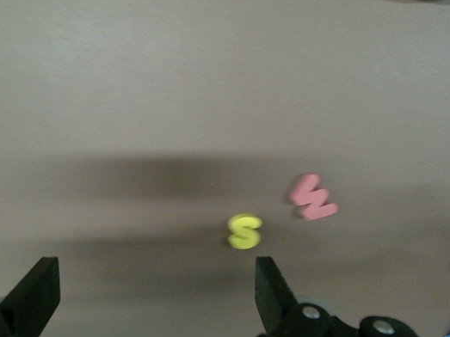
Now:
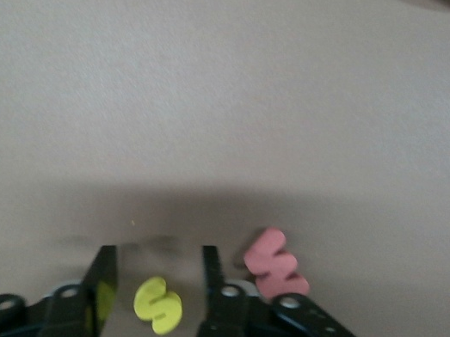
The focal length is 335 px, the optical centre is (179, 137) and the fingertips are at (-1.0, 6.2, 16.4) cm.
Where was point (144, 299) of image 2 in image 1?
[232, 228]
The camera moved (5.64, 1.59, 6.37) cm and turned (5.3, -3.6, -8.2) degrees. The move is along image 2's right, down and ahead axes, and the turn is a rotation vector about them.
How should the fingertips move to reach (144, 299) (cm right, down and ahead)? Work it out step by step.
Match in image 1: (232, 228)
Lens distortion: small
With the camera's turn undone = (232, 228) rotated by (-5.3, 3.6, 8.2) degrees = (239, 272)
Disparity in x = 239 - 144 = 95 px
Pixels from centre = 239 - 179 = 60 px
Depth = (focal length * move right - pixels from centre * move ahead) / disparity = (335 * 5.64 - 60 * 6.37) / 95 = (1889.4 - 382.2) / 95 = 1507.2 / 95 = 15.9 cm
Right of the camera = (x - centre x) * depth / focal length = (144 - 179) * 15.9 / 335 = -1.7 cm
Down from the camera = (y - centre y) * depth / focal length = (299 - 137) * 15.9 / 335 = 7.7 cm
Offset = (right, down, depth) - fingertips = (-1.7, 7.7, 15.9) - (-1.0, 6.2, 16.4) = (-0.7, 1.5, -0.5) cm
Would the fingertips close on that exact spot? maybe
